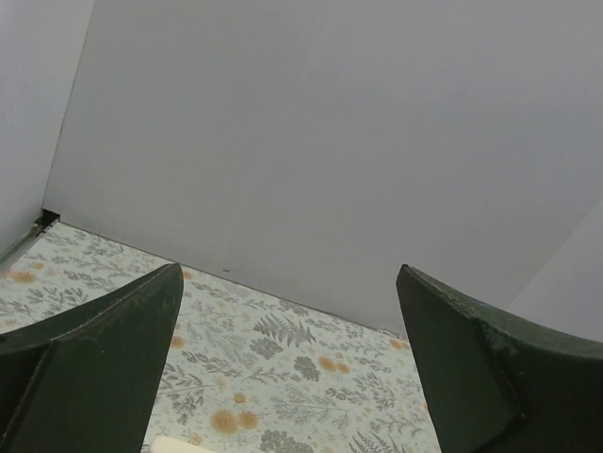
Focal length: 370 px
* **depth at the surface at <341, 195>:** 84.3 centimeters
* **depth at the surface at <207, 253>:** 86.0 centimeters
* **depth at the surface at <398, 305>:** 100.8 centimeters
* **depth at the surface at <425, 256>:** 94.8 centimeters
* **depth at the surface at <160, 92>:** 70.0 centimeters
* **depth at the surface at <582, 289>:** 89.7 centimeters
